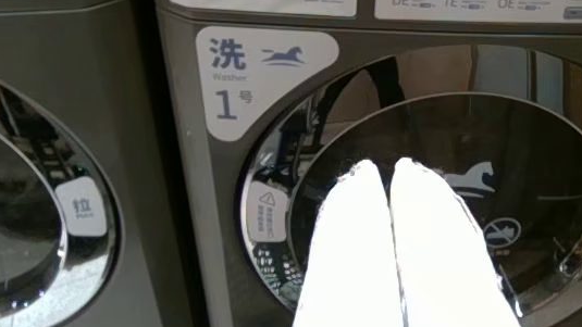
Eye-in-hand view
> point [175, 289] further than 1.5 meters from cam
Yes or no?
No
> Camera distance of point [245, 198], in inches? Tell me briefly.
Relative to the camera, point [245, 198] sits at a depth of 36.1 inches.
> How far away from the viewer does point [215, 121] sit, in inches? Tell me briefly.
In camera coordinates, point [215, 121] has a depth of 33.1 inches.
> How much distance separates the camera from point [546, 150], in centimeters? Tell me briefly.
In this image, the depth of point [546, 150] is roughly 85.9 centimeters.
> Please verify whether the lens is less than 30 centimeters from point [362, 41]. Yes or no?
No
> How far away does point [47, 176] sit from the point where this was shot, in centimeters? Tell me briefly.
From where the picture was taken, point [47, 176] is about 93.1 centimeters away.
